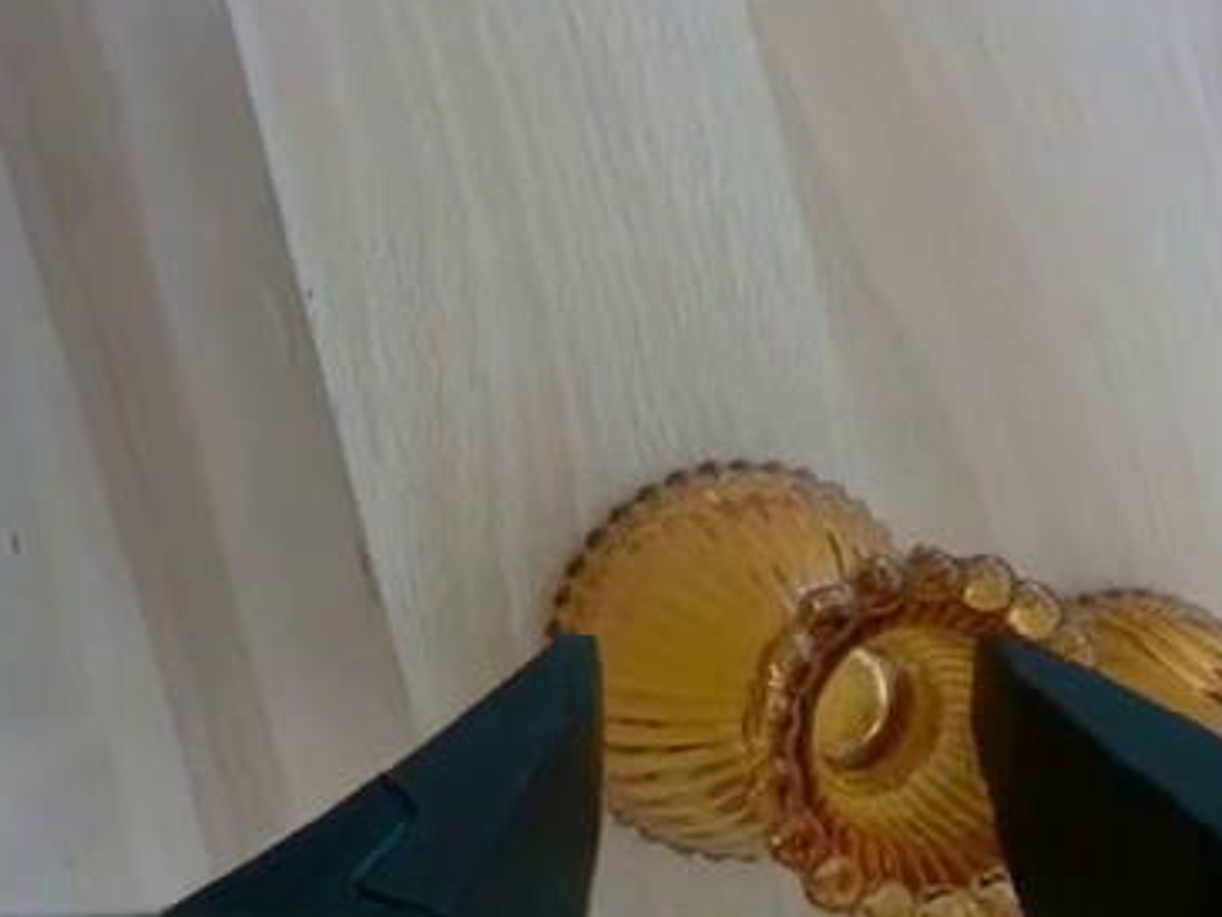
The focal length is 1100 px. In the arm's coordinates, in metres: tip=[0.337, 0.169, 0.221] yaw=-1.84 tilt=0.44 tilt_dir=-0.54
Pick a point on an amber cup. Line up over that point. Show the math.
Amber cup: at (867, 737)
Going straight down, the gripper lands at: (730, 649)
Error right in the picture ~ 0.015 m
Error up in the picture ~ -0.010 m
Picture right, in the arm's axes = (cos(yaw), sin(yaw)) = (cos(-1.84), sin(-1.84)) = (-0.266, -0.964)
Picture up, in the arm's axes = (-sin(yaw), cos(yaw)) = (0.964, -0.266)
Move = error right * picture right + error up * picture up = 0.015 * (-0.266, -0.964) + (-0.010) * (0.964, -0.266) = (-0.014, -0.012) m
Target = tip + move = (0.337, 0.169) + (-0.014, -0.012) = (0.323, 0.157) m
Distance to move = sqrt((-0.014)**2 + (-0.012)**2) = 0.018 m
Lined up before the move (within 0.02 m)? 0.018 < 0.02, so yes
